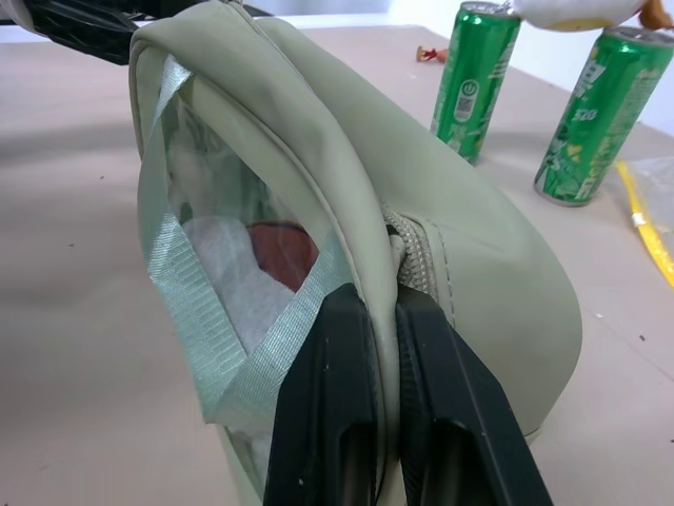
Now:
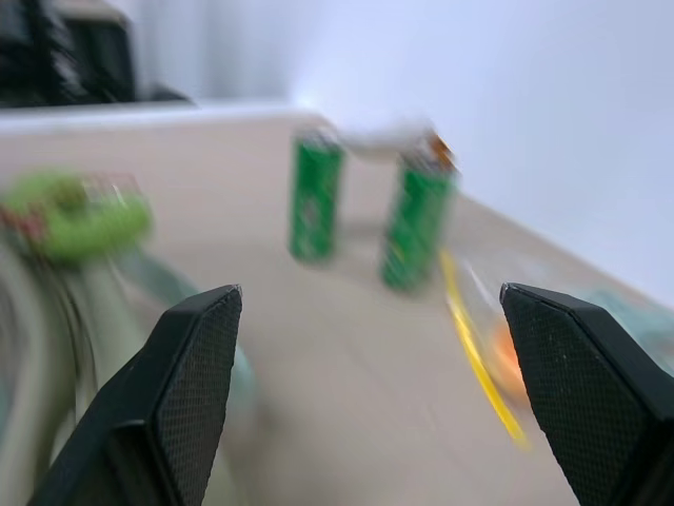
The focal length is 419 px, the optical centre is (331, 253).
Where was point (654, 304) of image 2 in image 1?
out of view
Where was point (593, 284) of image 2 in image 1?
out of view
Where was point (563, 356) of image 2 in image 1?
on the gripper
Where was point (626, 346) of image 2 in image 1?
on the gripper
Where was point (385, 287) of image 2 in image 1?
[551, 198]
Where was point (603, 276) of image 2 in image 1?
out of view
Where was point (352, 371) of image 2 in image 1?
hidden
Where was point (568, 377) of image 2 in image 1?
on the gripper
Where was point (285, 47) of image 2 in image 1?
out of view
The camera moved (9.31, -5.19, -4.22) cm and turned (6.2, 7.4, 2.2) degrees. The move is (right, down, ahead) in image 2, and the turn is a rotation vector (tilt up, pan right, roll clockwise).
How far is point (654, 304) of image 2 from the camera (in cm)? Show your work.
Same point in image 1: out of view, so can't triangulate
Depth by eye ≈ 47.5 cm
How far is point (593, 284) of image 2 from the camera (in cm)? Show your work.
Same point in image 1: out of view, so can't triangulate
Depth by eye ≈ 51.2 cm
